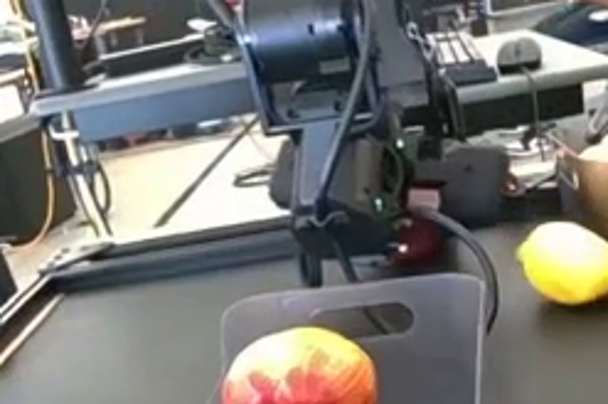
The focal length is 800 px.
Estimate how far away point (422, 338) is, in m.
0.428
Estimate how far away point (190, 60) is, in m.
1.187
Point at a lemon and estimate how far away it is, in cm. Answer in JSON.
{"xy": [567, 257], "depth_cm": 54.2}
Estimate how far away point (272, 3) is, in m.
0.452
